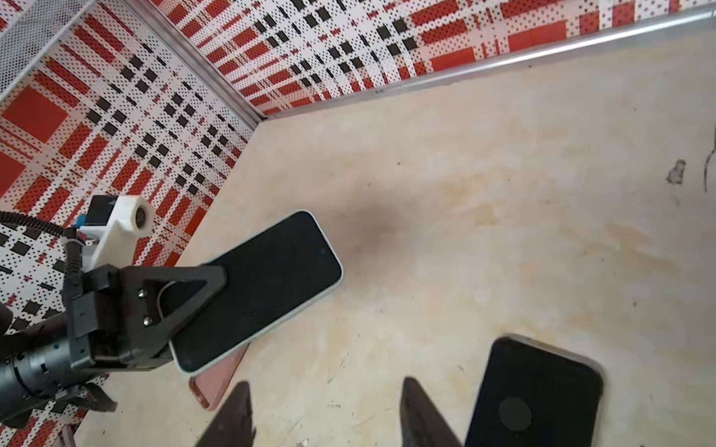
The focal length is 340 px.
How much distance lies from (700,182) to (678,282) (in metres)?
0.078

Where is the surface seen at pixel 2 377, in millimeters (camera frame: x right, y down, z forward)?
(-254, 103, 218)

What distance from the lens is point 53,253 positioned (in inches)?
22.67

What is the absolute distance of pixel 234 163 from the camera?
33.32 inches

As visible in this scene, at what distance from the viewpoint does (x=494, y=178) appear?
1.232ft

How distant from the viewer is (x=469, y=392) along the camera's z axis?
0.291 m

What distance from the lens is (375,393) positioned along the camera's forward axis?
0.328m

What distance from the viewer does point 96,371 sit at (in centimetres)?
22.1

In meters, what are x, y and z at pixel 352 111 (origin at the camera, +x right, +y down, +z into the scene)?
(-0.013, -0.188, 0.597)

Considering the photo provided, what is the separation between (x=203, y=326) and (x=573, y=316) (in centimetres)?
28.5

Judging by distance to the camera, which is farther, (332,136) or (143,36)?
(143,36)

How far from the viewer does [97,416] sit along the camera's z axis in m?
0.568

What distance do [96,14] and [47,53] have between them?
4.72 inches

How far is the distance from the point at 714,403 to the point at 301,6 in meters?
0.615

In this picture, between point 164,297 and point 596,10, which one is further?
point 596,10

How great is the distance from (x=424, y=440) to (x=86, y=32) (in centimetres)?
83.5

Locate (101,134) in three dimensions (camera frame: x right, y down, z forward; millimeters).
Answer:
(-514, -167, 617)

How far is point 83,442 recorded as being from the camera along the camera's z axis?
549mm

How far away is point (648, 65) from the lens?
0.346m

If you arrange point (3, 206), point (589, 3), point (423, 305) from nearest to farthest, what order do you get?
point (423, 305), point (589, 3), point (3, 206)

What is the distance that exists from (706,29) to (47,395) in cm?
62.3

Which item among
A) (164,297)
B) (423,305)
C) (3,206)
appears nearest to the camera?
(164,297)

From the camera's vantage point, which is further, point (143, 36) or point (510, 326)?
point (143, 36)
